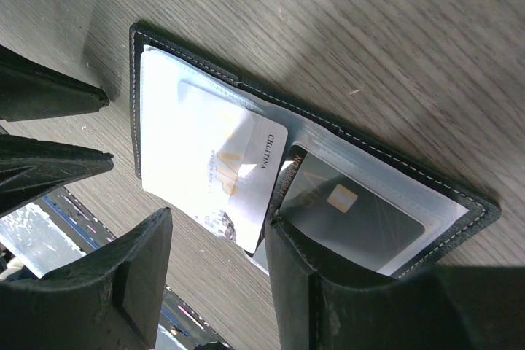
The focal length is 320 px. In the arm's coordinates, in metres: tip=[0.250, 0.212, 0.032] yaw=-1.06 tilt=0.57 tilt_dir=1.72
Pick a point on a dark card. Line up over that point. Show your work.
Dark card: at (331, 208)
Going straight down, the gripper lands at: (231, 200)
Error right in the image: about 0.046 m
Error up in the image: about 0.021 m, after correcting for the viewing angle (in raw pixels, the point is below the landing spot)
Image right, in the arm's axes = (cos(yaw), sin(yaw)) = (cos(-1.06), sin(-1.06)) = (0.489, -0.872)
Image up, in the arm's axes = (-sin(yaw), cos(yaw)) = (0.872, 0.489)
Move = error right * image right + error up * image up = 0.046 * (0.489, -0.872) + 0.021 * (0.872, 0.489) = (0.041, -0.030) m
Goal = tip + move = (0.250, 0.212) + (0.041, -0.030) = (0.291, 0.182) m
Length of the move = sqrt(0.041^2 + (-0.030)^2) = 0.051 m
Lined up already (within 0.02 m)? 0.051 >= 0.02, so no
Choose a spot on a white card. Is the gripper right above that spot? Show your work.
White card: at (213, 145)
Going straight down, the gripper lands at: (231, 200)
Error right in the image: about -0.011 m
Error up in the image: about 0.029 m
Image right, in the arm's axes = (cos(yaw), sin(yaw)) = (cos(-1.06), sin(-1.06)) = (0.489, -0.872)
Image up, in the arm's axes = (-sin(yaw), cos(yaw)) = (0.872, 0.489)
Move = error right * image right + error up * image up = -0.011 * (0.489, -0.872) + 0.029 * (0.872, 0.489) = (0.020, 0.024) m
Goal = tip + move = (0.250, 0.212) + (0.020, 0.024) = (0.270, 0.236) m
Length of the move = sqrt(0.020^2 + 0.024^2) = 0.031 m
Lined up (within 0.02 m)? 0.031 >= 0.02, so no
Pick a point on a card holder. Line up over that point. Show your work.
Card holder: at (481, 214)
Going straight down, the gripper lands at: (231, 200)
Error right in the image: about 0.090 m
Error up in the image: about 0.036 m, after correcting for the viewing angle (in raw pixels, the point is below the landing spot)
Image right, in the arm's axes = (cos(yaw), sin(yaw)) = (cos(-1.06), sin(-1.06)) = (0.489, -0.872)
Image up, in the arm's axes = (-sin(yaw), cos(yaw)) = (0.872, 0.489)
Move = error right * image right + error up * image up = 0.090 * (0.489, -0.872) + 0.036 * (0.872, 0.489) = (0.075, -0.061) m
Goal = tip + move = (0.250, 0.212) + (0.075, -0.061) = (0.325, 0.151) m
Length of the move = sqrt(0.075^2 + (-0.061)^2) = 0.097 m
Lined up already (within 0.02 m)? 0.097 >= 0.02, so no
